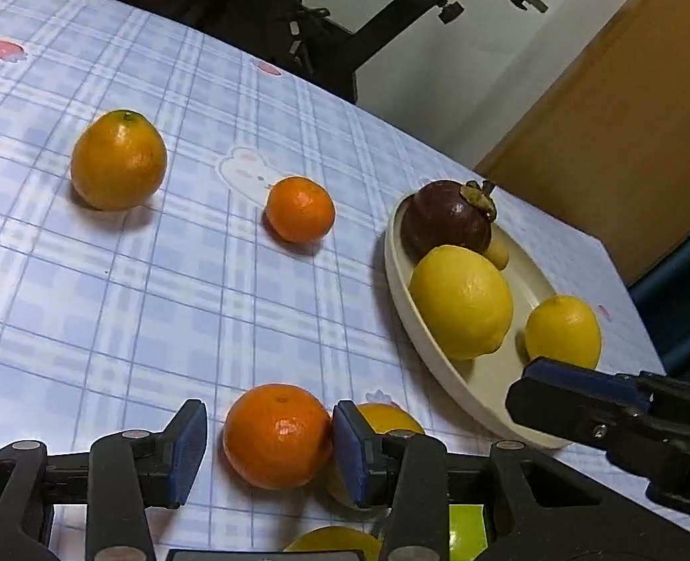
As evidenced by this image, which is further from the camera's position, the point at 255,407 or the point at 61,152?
the point at 61,152

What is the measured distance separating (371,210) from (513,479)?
264 millimetres

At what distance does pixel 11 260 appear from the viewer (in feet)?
0.521

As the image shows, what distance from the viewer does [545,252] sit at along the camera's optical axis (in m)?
0.503

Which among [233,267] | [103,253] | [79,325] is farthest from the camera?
[233,267]

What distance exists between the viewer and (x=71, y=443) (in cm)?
13.7

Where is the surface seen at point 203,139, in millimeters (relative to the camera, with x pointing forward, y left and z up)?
(275, 81, 83)

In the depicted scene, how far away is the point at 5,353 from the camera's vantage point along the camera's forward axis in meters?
0.139

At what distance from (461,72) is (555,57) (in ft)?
0.848

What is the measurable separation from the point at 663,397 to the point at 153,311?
0.225 metres

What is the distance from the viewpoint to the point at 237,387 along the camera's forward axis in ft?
0.626

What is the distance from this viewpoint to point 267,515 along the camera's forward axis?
0.164m

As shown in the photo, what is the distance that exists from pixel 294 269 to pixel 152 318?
3.39 inches

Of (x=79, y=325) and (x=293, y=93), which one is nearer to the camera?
(x=79, y=325)

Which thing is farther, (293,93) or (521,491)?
(293,93)

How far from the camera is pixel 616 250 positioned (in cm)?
70.6

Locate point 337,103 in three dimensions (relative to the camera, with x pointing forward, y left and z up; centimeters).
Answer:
(42.5, 0.3, 15.7)

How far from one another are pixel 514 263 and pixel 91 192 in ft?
1.027

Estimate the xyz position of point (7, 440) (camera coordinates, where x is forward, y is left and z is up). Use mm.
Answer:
(123, 104, -51)

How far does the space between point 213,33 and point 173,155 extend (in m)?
0.928

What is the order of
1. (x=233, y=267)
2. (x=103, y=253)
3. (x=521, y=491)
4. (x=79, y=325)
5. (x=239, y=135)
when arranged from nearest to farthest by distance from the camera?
(x=521, y=491) < (x=79, y=325) < (x=103, y=253) < (x=233, y=267) < (x=239, y=135)

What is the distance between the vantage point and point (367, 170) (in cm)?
36.9

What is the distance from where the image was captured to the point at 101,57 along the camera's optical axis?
270 millimetres
